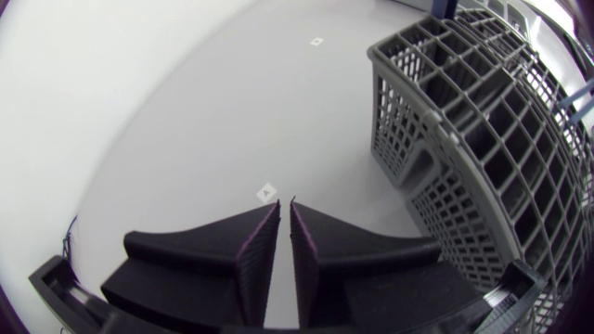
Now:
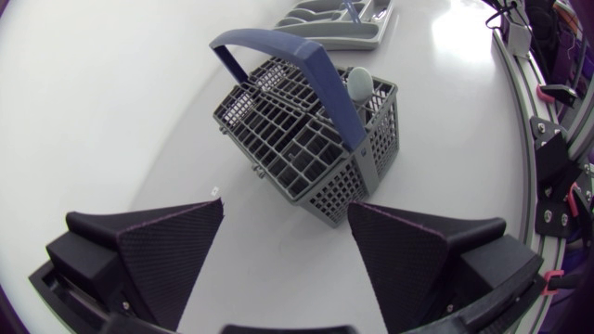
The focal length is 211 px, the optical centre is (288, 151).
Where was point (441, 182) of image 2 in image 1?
out of view
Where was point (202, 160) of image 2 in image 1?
[243, 114]
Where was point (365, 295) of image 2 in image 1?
out of view
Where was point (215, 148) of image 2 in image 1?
[274, 102]
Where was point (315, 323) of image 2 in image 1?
out of view
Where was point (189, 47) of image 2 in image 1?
out of view
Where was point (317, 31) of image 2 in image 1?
out of view
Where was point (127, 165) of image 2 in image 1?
[116, 87]
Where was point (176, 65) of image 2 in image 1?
out of view
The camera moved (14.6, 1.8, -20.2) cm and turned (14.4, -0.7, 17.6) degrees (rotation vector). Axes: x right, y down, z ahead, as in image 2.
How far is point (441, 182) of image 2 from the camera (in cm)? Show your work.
In image 1: out of view, so can't triangulate
Depth by eye ≈ 21.4 cm
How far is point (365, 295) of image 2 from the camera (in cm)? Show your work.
In image 1: out of view, so can't triangulate
Depth by eye ≈ 19.0 cm
